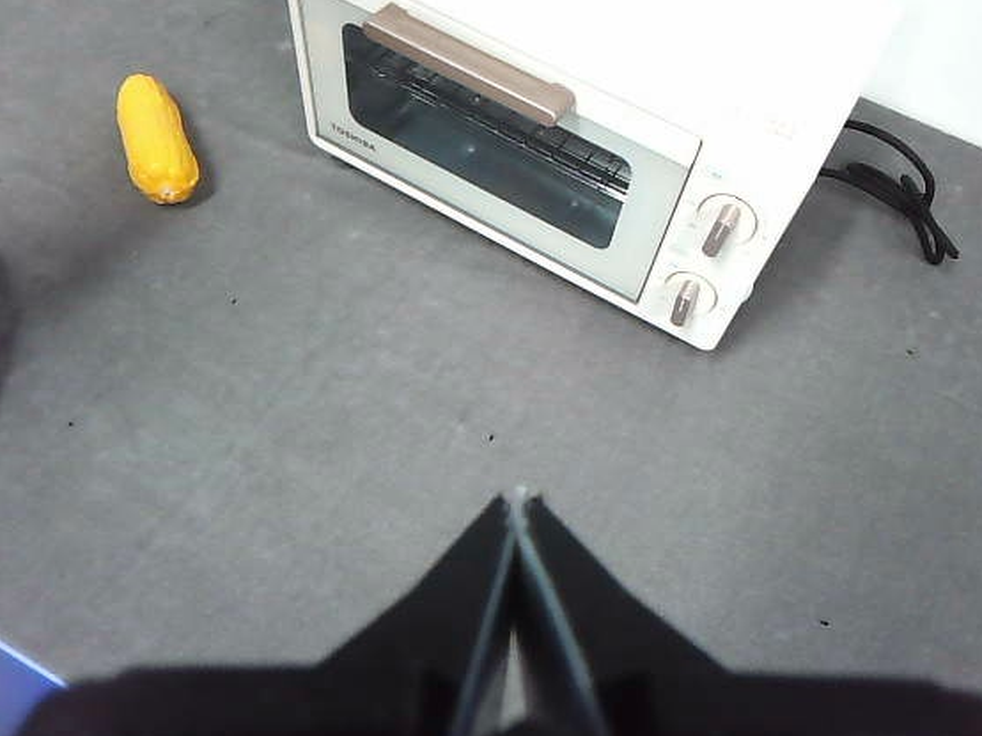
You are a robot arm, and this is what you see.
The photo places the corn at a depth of 61.6 centimetres.
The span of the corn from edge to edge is 4.9 centimetres.
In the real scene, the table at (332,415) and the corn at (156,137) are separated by 26.5 centimetres, point to point.
